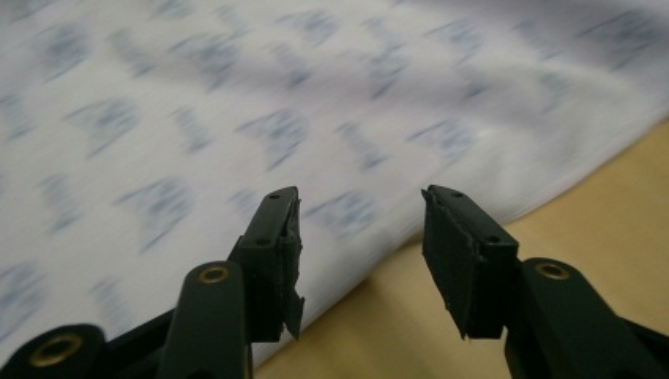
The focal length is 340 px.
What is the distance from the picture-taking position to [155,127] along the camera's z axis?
0.555ft

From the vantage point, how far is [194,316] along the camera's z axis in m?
0.056

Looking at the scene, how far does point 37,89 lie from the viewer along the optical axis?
6.87 inches

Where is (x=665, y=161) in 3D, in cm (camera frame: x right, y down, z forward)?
(16.2, -1.3, 16.7)

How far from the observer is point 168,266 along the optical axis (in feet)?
0.463

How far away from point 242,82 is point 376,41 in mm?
78

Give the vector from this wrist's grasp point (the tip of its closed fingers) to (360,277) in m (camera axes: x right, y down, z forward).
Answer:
(0.002, 0.030, 0.031)

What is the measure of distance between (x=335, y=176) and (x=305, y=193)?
17 mm

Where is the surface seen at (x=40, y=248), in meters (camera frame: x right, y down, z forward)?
(-0.124, 0.025, 0.144)

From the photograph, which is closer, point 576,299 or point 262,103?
point 576,299

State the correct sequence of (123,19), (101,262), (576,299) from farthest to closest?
(123,19), (101,262), (576,299)

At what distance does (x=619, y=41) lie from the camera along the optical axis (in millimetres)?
195

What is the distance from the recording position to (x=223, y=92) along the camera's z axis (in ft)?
0.587

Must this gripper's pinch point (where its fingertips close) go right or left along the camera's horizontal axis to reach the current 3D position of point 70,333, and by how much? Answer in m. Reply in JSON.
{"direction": "left", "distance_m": 0.053}

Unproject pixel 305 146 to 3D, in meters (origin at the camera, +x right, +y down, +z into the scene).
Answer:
(-0.014, -0.021, 0.169)

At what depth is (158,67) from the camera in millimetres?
183

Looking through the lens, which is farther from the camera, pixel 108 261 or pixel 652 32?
pixel 652 32

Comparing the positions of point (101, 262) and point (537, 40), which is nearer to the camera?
point (101, 262)

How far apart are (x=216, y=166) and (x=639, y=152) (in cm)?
20.8

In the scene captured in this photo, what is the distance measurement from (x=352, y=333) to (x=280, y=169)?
7.9 cm

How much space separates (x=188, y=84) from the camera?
0.180 meters

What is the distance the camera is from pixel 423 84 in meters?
0.182

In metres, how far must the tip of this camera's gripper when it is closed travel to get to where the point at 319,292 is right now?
0.048

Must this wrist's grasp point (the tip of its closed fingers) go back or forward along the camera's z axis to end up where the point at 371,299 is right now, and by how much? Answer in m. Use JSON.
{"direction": "forward", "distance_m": 0.030}

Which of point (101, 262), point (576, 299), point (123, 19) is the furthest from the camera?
point (123, 19)

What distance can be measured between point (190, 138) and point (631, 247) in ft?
0.691

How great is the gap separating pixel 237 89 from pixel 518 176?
0.146 metres
